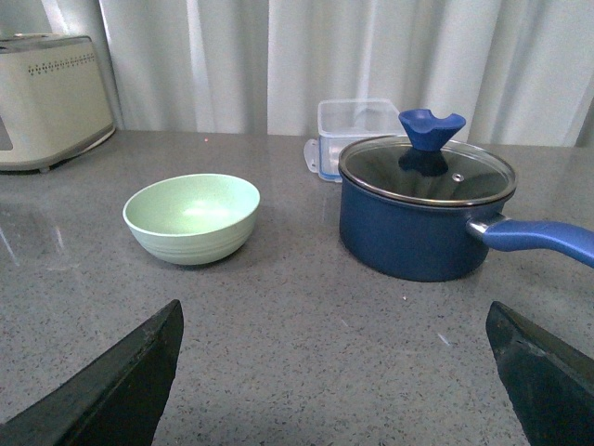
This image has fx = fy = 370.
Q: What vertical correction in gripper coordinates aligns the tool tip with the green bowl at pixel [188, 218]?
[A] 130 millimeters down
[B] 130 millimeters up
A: A
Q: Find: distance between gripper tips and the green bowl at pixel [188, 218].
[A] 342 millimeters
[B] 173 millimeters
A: A
